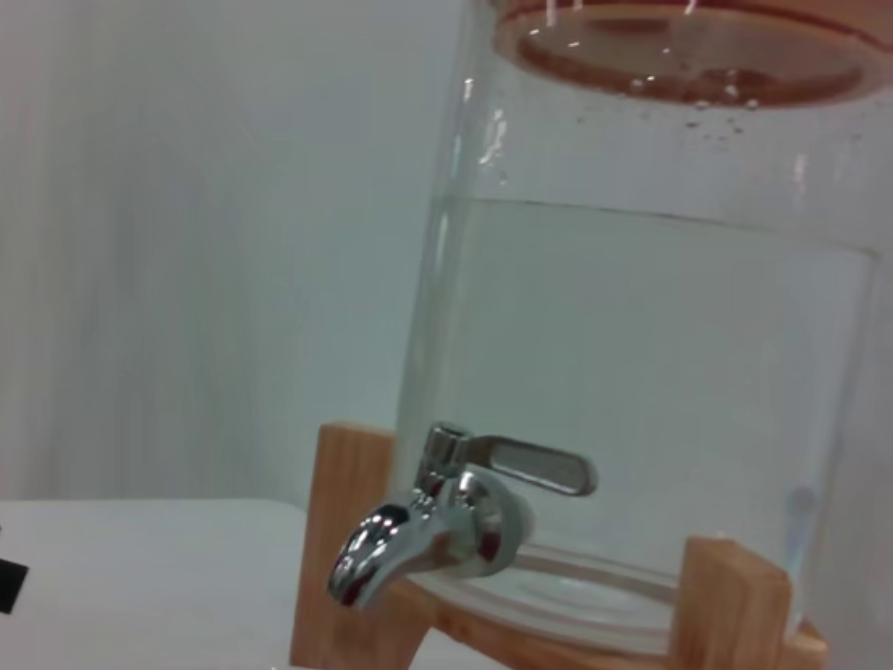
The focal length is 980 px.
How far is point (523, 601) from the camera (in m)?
0.323
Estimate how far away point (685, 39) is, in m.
0.290
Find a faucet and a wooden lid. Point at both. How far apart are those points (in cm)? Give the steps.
Faucet: at (460, 521), depth ≈ 31.1 cm
Wooden lid: at (775, 52), depth ≈ 28.9 cm
Difference across the image ≈ 16.7 cm
Depth difference = 31.1 - 28.9 = 2.2 cm
Distance = √(difference across the image² + depth difference²) = √(16.7² + 2.2²) = 16.8 cm
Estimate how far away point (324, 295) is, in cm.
81.6
